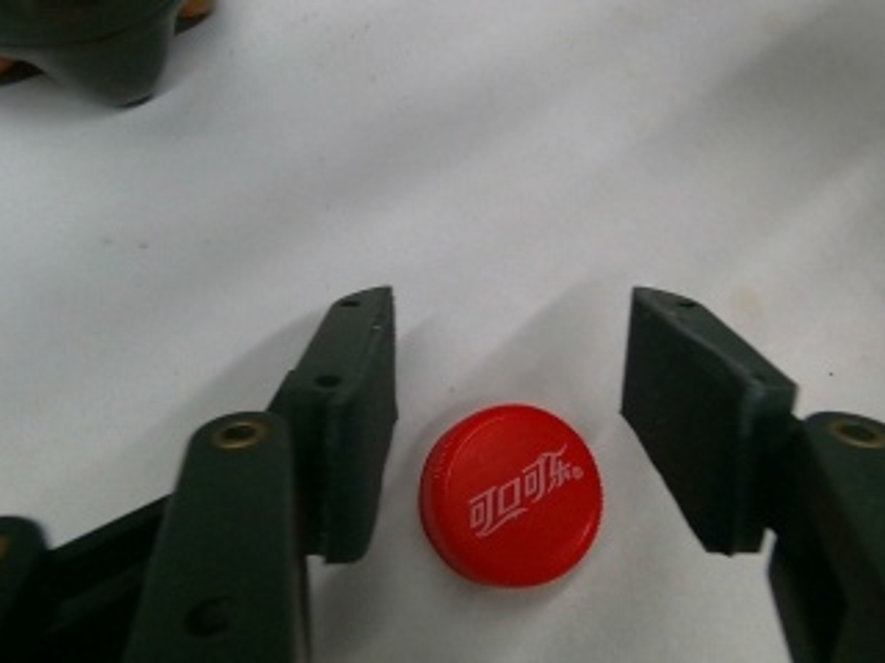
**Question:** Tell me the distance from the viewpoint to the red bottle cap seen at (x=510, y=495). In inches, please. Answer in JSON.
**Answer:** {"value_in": 4.2}

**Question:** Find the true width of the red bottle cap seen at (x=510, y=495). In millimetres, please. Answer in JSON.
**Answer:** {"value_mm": 33}

